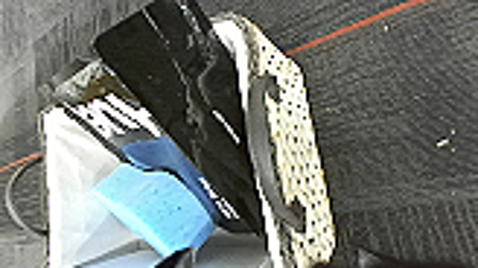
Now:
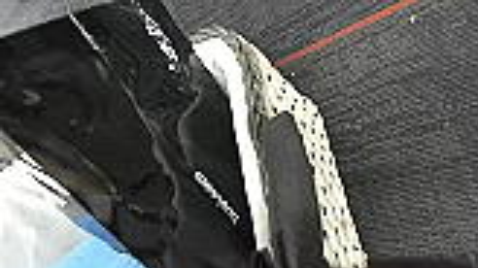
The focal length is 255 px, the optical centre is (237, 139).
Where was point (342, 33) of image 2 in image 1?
[331, 36]
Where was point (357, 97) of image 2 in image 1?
[338, 87]
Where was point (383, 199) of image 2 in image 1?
[350, 166]
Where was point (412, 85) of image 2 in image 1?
[379, 80]
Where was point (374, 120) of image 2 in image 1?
[349, 106]
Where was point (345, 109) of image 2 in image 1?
[328, 96]
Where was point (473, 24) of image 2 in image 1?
[429, 36]
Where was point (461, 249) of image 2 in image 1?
[402, 203]
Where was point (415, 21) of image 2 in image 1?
[387, 31]
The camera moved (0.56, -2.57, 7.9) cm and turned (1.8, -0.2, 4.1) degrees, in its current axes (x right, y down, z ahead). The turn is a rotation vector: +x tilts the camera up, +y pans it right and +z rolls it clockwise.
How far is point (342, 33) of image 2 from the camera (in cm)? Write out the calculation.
Match in image 1: (331, 36)
Lens distortion: small
Corrected for the turn = (331, 36) rotated by (-1.8, 0.2, -4.1) degrees = (324, 39)
Disparity in x = 324 - 342 = -18 px
Pixels from centre = 324 - 237 = 87 px
Depth = (focal length * move right - pixels from centre * move ahead) / disparity = (255 * 0.56 - 87 * 7.9) / (-18) = (142.8 - 687.3) / (-18) = -544.5 / (-18) = 30.2 cm
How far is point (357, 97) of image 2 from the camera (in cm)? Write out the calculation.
Match in image 1: (338, 87)
Lens distortion: small
Corrected for the turn = (338, 87) rotated by (-1.8, 0.2, -4.1) degrees = (335, 88)
Disparity in x = 335 - 357 = -22 px
Pixels from centre = 335 - 237 = 98 px
Depth = (focal length * move right - pixels from centre * move ahead) / disparity = (255 * 0.56 - 98 * 7.9) / (-22) = (142.8 - 774.2) / (-22) = -631.4 / (-22) = 28.7 cm
